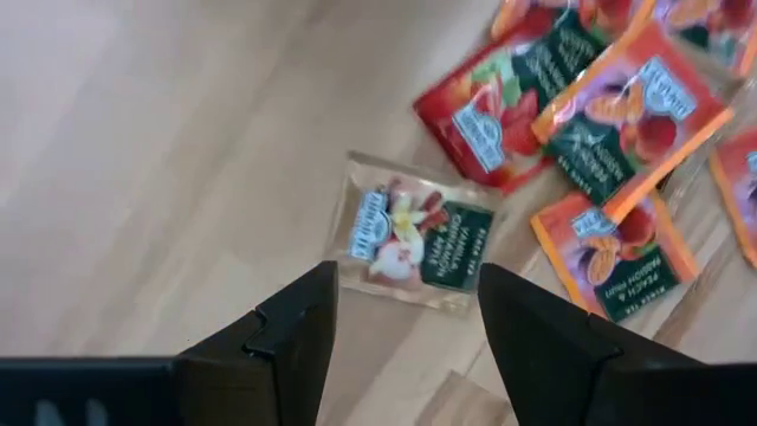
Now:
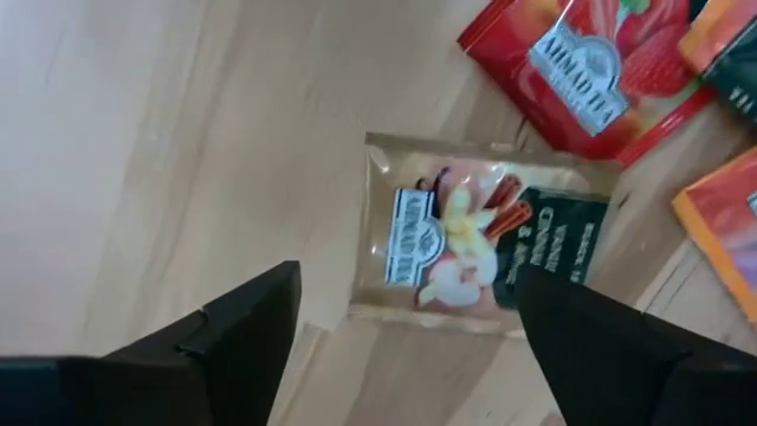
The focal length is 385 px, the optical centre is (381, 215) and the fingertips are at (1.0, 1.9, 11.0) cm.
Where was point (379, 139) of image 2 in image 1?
[358, 156]
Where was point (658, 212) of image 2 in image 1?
[523, 227]
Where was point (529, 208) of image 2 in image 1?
[446, 214]
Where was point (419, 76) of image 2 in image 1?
[387, 121]
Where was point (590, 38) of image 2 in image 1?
[486, 116]
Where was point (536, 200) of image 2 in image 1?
[451, 209]
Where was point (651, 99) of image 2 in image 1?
[518, 156]
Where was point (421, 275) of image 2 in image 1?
[373, 253]
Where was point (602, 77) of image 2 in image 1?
[492, 139]
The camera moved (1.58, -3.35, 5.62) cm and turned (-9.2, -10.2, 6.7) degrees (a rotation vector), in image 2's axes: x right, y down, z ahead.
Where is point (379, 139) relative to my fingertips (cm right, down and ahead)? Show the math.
Match in image 1: (358, 156)
Lens distortion: small
Corrected for the turn = (358, 156) rotated by (9.2, 10.2, -6.7) degrees = (416, 89)
Parallax in y = 89 - 139 = -50 px
Pixels from centre = 89 - 215 = -126 px
Depth = (focal length * move down - pixels from centre * move ahead) / parallax = (385 * (-3.35) - (-126) * 5.62) / (-50) = (-1289.75 - (-708.12)) / (-50) = -581.63 / (-50) = 11.6 cm
Right of the camera = (x - centre x) * depth / focal length = (379 - 381) * 11.6 / 385 = -0.1 cm
Down from the camera = (y - centre y) * depth / focal length = (139 - 215) * 11.6 / 385 = -2.3 cm
From the fingertips = (right, down, depth) - fingertips = (-0.1, -2.3, 11.6) - (1.0, 1.9, 11.0) = (-1.1, -4.2, 0.6) cm
Between the fingers? no
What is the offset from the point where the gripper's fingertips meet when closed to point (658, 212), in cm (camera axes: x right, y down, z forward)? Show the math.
Match in image 1: (523, 227)
Lens distortion: small
Corrected for the turn = (523, 227) rotated by (9.2, 10.2, -6.7) degrees = (606, 140)
Parallax in y = 140 - 212 = -72 px
Pixels from centre = 140 - 215 = -75 px
Depth = (focal length * move down - pixels from centre * move ahead) / parallax = (385 * (-3.35) - (-75) * 5.62) / (-72) = (-1289.75 - (-421.5)) / (-72) = -868.25 / (-72) = 12.1 cm
Right of the camera = (x - centre x) * depth / focal length = (658 - 381) * 12.1 / 385 = 8.7 cm
Down from the camera = (y - centre y) * depth / focal length = (212 - 215) * 12.1 / 385 = -0.1 cm
From the fingertips = (right, down, depth) - fingertips = (8.7, -0.1, 12.1) - (1.0, 1.9, 11.0) = (7.7, -2.0, 1.1) cm
Between the fingers? no
